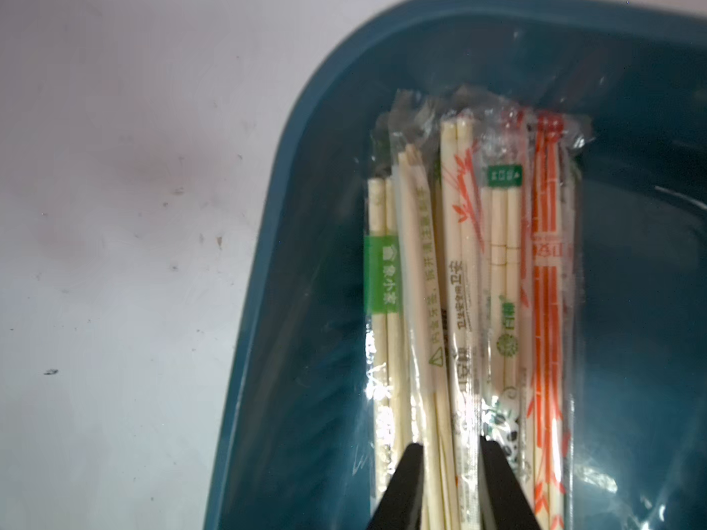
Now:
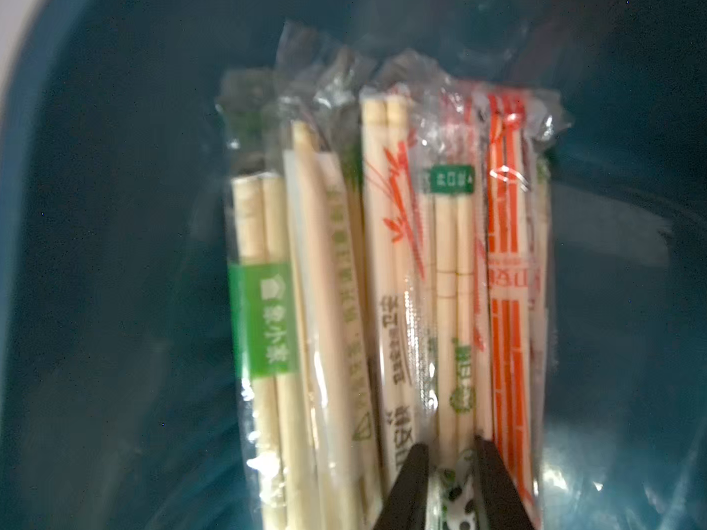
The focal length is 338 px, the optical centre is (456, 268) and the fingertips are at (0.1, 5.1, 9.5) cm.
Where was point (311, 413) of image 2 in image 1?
[408, 341]
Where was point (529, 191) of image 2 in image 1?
[564, 185]
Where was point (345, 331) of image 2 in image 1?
[427, 286]
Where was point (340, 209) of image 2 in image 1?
[425, 202]
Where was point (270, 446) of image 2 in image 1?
[382, 361]
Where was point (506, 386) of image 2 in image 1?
[544, 333]
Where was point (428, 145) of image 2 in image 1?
[487, 151]
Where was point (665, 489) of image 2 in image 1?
[679, 428]
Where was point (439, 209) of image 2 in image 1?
[494, 198]
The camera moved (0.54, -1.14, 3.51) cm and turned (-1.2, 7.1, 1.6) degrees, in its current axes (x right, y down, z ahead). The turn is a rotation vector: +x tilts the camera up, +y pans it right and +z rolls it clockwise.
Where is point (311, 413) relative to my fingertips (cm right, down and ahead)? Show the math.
Same point in image 1: (408, 341)
Lens distortion: small
Corrected for the turn = (408, 341) rotated by (1.2, -7.1, -1.6) degrees = (367, 337)
Shift in y = 337 - 413 = -76 px
Pixels from centre = 337 - 268 = 69 px
Depth = (focal length * move down - pixels from centre * move ahead) / shift = (338 * (-1.14) - 69 * 3.51) / (-76) = (-385.32 - 242.19) / (-76) = -627.51 / (-76) = 8.3 cm
Right of the camera ~ -3.5 cm
Down from the camera ~ 3.3 cm
Offset = (right, down, depth) - fingertips = (-3.5, 3.3, 8.3) - (0.1, 5.1, 9.5) = (-3.6, -1.8, -1.2) cm
Is that point where the fingertips would close? no
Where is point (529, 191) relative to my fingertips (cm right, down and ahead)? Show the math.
Same point in image 1: (564, 185)
Lens distortion: small, but non-square pixels can throw off triangulation
Depth ~ 8.9 cm
Right of the camera = (x - centre x) * depth / focal length = (529 - 456) * 8.9 / 338 = 1.9 cm
Down from the camera = (y - centre y) * depth / focal length = (191 - 268) * 8.9 / 338 = -2.0 cm
Offset = (right, down, depth) - fingertips = (1.9, -2.0, 8.9) - (0.1, 5.1, 9.5) = (1.8, -7.1, -0.6) cm
Is that point where the fingertips would close? no
